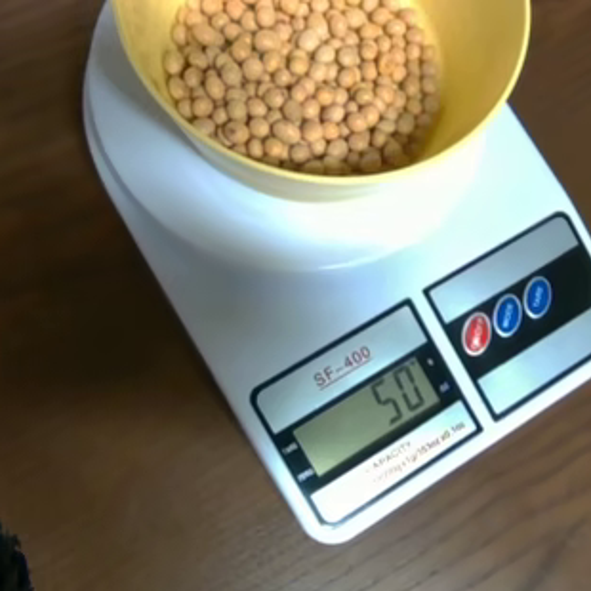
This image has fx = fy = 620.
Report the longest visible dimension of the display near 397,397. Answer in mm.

51

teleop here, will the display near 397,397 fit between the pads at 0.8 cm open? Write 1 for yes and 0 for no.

0

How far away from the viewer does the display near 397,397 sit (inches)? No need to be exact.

9

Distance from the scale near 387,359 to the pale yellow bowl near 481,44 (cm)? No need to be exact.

11

